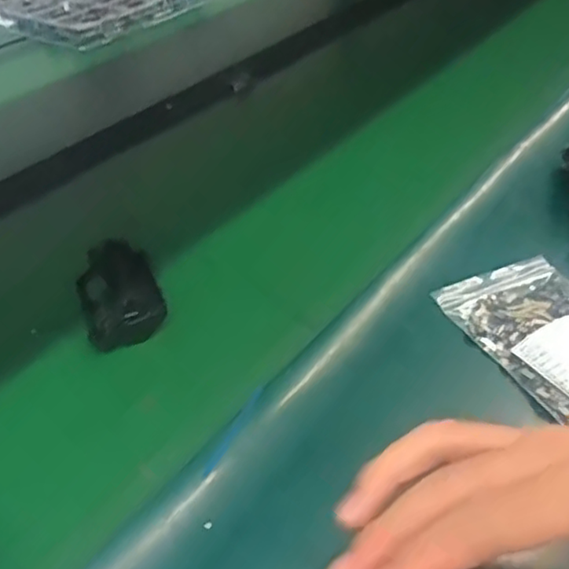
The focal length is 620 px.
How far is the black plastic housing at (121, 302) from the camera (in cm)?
43.3
